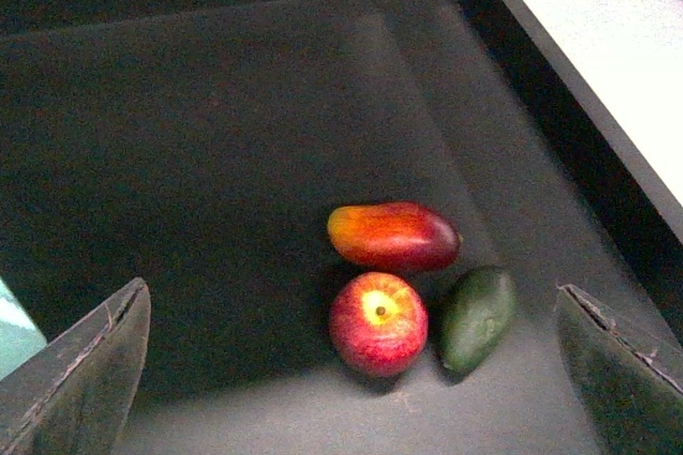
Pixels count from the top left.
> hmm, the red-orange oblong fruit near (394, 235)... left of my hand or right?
right
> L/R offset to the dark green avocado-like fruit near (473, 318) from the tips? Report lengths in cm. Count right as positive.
12.6
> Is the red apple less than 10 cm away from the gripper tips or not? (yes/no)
no
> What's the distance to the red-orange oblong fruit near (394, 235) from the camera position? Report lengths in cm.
45.3
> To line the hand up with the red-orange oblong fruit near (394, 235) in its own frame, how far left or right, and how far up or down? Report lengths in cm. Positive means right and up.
[6.8, -19.4]
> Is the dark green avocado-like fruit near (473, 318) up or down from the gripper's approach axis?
down
